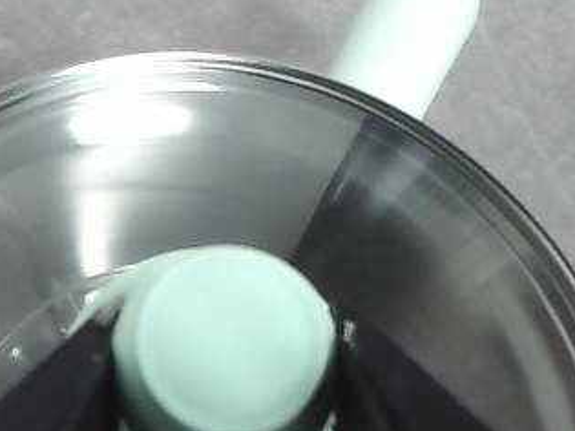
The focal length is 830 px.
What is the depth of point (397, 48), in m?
0.228
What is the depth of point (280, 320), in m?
0.106
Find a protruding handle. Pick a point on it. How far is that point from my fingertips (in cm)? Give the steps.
Where the fingertips would meet: pixel (232, 331), depth ~ 12.3 cm
Protruding handle: pixel (413, 26), depth ~ 23.1 cm
Ahead = object depth - fingertip depth = 23.1 - 12.3 = 10.8 cm
Right of the fingertips ~ 5.1 cm
Down from the fingertips ~ -5.9 cm
Total distance = sqrt(ahead**2 + right**2 + down**2) = sqrt(10.8**2 + 5.1**2 + (-5.9)**2) = 13.3 cm
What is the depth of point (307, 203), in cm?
17.6
